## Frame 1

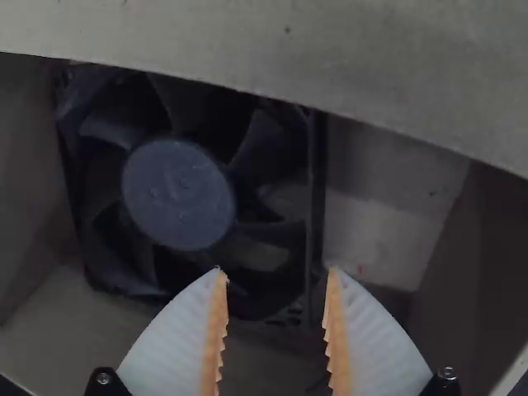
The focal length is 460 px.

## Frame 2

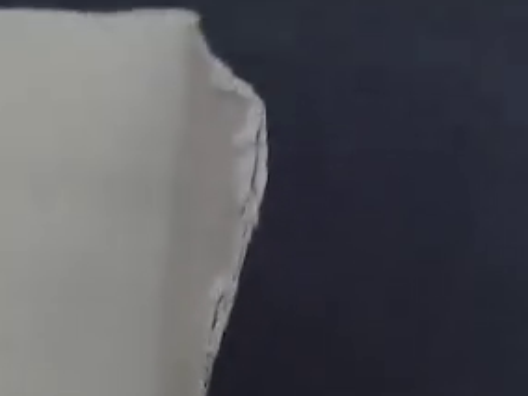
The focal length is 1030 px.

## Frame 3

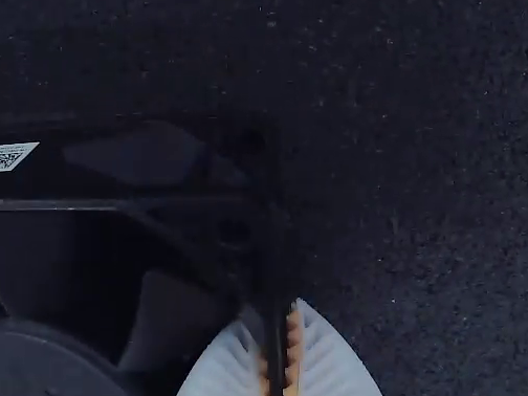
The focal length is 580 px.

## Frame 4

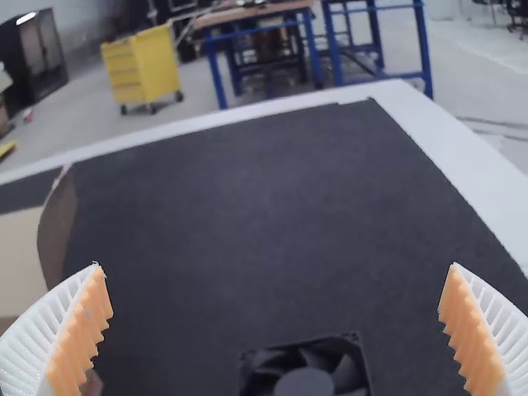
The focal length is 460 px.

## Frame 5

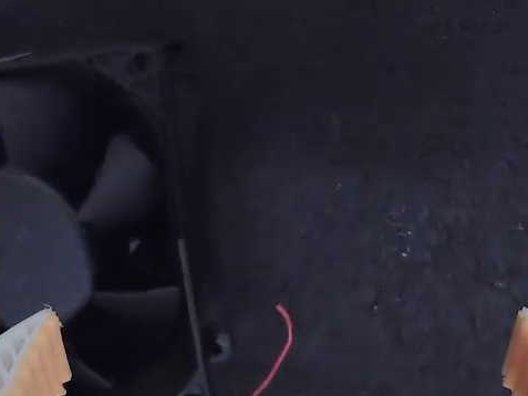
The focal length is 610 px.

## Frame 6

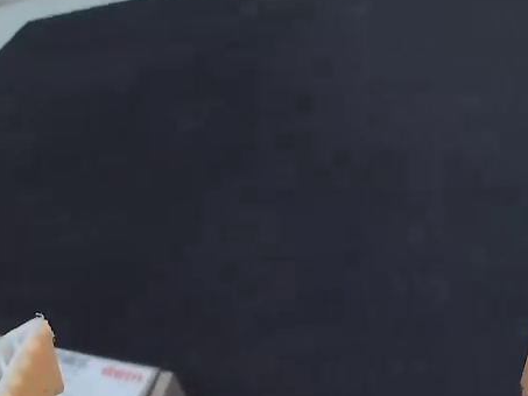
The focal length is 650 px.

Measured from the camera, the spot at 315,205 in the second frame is 36.3 centimetres away.
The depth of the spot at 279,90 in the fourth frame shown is 329.8 centimetres.
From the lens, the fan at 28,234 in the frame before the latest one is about 13.7 centimetres away.
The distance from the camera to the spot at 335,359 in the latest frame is 41.2 centimetres.
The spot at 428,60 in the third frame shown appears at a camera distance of 9.2 centimetres.
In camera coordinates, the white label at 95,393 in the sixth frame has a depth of 31.6 centimetres.
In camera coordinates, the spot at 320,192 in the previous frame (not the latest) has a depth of 15.7 centimetres.
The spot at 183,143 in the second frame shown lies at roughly 23.6 centimetres from the camera.
